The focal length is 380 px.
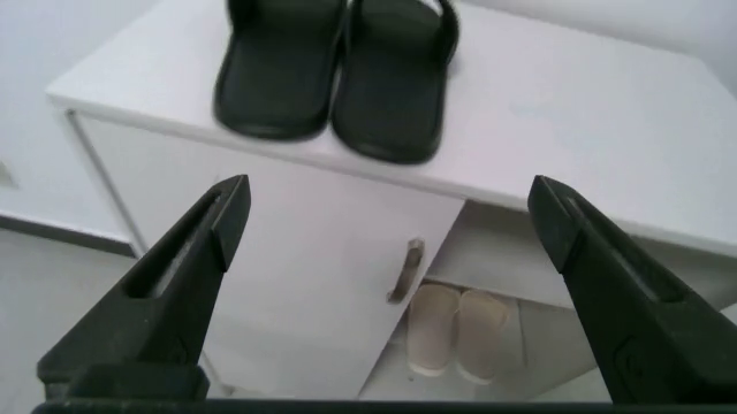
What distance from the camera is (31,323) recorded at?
2.795 feet

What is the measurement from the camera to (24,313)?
86.2cm

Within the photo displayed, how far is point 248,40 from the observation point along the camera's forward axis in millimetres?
290

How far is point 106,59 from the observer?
0.279 metres

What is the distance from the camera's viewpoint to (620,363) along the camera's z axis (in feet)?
0.276

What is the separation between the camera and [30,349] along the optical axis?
82.5 cm

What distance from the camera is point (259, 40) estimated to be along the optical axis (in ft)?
0.957

